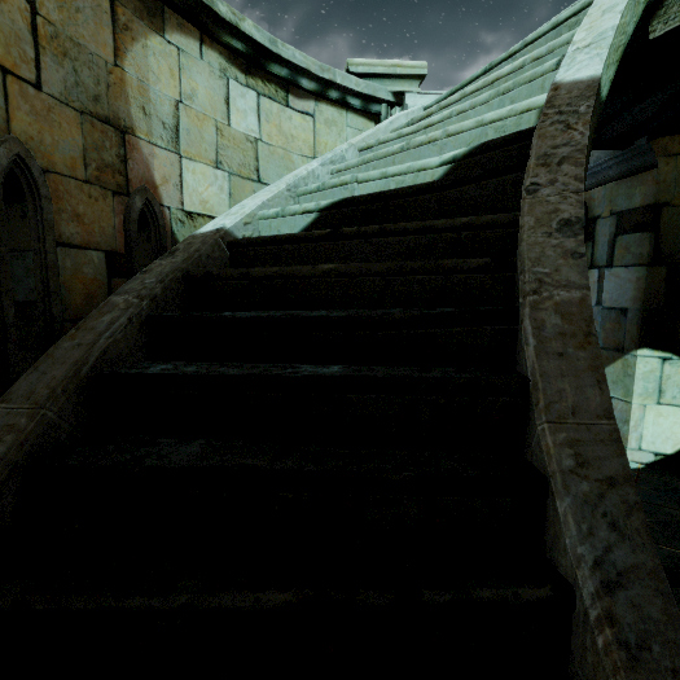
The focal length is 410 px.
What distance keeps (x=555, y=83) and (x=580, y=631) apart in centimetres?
282

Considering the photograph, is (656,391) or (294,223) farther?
(656,391)

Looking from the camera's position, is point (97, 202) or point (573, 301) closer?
point (573, 301)

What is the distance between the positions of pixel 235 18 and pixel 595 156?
5.26 m

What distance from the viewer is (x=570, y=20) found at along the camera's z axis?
3.35 meters

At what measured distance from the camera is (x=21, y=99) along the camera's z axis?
2.10 metres

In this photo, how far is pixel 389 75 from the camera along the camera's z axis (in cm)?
488

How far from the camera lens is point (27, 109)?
2.13m

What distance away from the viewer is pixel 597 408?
159cm

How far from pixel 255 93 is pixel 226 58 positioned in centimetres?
38

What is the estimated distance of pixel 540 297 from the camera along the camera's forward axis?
6.13ft

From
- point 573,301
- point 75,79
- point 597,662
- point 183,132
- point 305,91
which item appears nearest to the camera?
point 597,662

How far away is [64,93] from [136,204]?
69 centimetres

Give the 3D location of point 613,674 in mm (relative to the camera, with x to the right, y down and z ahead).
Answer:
(765, 945, 1173)

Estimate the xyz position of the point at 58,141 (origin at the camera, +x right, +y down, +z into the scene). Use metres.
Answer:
(-1.60, -1.12, 2.31)

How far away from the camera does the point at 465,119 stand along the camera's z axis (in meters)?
3.46

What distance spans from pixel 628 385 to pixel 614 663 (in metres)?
5.63

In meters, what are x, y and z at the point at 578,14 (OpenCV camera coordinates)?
(1.72, -2.35, 3.29)

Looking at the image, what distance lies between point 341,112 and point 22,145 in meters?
3.46

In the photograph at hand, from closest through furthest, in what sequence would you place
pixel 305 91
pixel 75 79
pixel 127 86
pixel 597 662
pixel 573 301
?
1. pixel 597 662
2. pixel 573 301
3. pixel 75 79
4. pixel 127 86
5. pixel 305 91

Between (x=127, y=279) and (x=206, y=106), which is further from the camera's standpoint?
(x=206, y=106)

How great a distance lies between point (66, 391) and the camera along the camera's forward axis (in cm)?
178

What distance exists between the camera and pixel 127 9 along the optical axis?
281 cm
